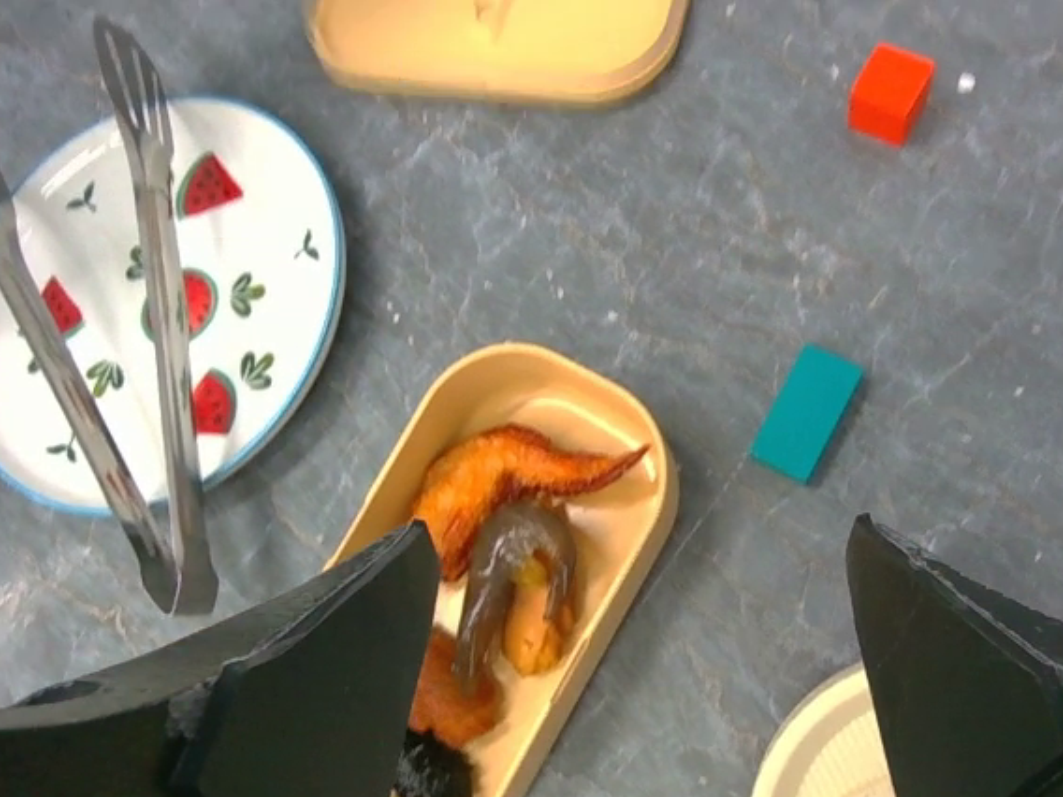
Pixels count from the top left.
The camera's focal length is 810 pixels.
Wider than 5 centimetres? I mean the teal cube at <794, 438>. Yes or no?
No.
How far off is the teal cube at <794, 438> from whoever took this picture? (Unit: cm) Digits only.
30.9
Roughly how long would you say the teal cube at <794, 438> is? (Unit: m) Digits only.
0.051
